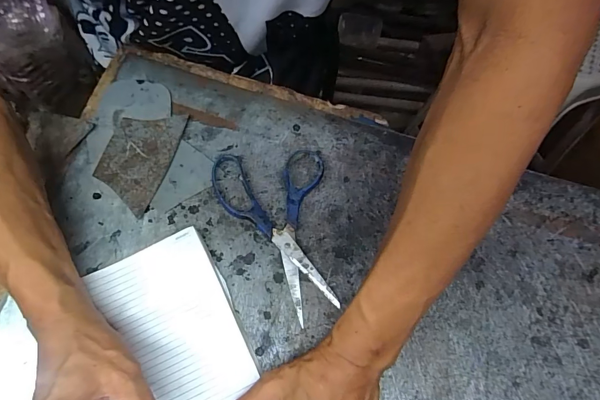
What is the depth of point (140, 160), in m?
0.366
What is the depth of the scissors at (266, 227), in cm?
34.8
